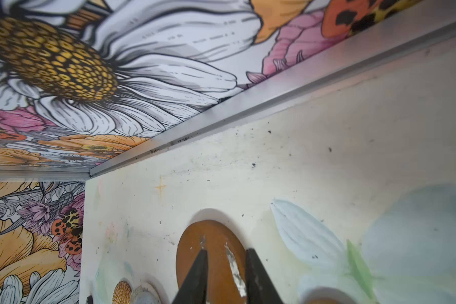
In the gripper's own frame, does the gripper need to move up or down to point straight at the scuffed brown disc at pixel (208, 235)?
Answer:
Down
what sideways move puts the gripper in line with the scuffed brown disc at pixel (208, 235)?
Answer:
Left: 0.018m
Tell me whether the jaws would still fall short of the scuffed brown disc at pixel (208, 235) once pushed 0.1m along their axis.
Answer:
No
